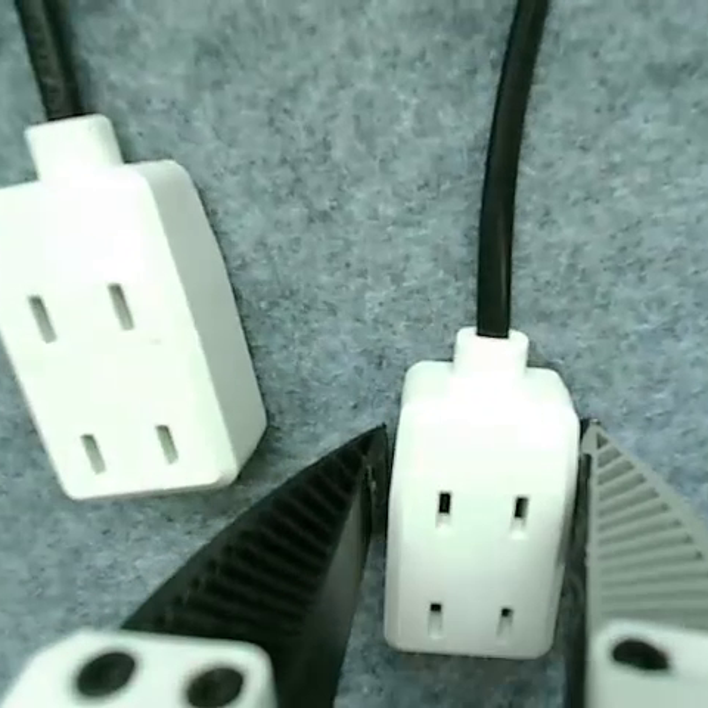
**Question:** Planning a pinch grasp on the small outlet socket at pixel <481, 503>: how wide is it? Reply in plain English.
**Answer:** 29mm, roughly.

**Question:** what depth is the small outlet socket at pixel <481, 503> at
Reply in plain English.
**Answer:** 104mm.

